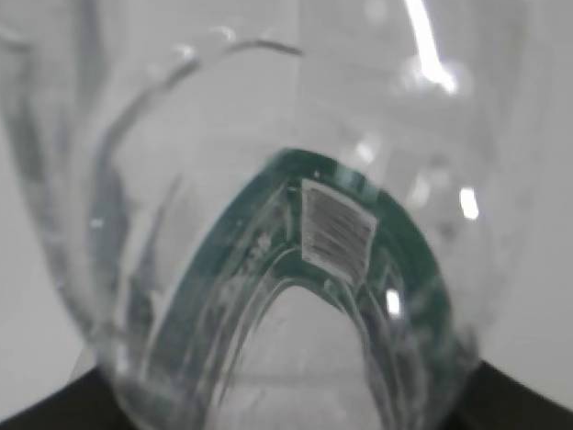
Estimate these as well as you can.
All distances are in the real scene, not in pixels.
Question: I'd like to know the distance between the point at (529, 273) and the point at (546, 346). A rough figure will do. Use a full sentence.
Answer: As the crow flies, the point at (529, 273) to the point at (546, 346) is 47 millimeters.

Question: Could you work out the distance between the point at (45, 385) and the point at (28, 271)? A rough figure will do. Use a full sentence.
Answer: From the point at (45, 385) to the point at (28, 271) it is 95 millimeters.

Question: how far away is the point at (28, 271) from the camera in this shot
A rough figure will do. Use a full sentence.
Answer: The z-distance from the camera to the point at (28, 271) is 293 millimeters.

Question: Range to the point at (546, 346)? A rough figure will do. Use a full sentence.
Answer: In this image, the depth of the point at (546, 346) is roughly 294 millimeters.

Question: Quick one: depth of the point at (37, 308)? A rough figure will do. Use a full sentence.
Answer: The point at (37, 308) is at a depth of 306 millimeters.

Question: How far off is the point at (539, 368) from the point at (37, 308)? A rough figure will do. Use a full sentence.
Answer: The vector from the point at (37, 308) to the point at (539, 368) has a length of 330 millimeters.

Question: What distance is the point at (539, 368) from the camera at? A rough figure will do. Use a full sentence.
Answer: The distance between the lens and the point at (539, 368) is 293 millimeters.

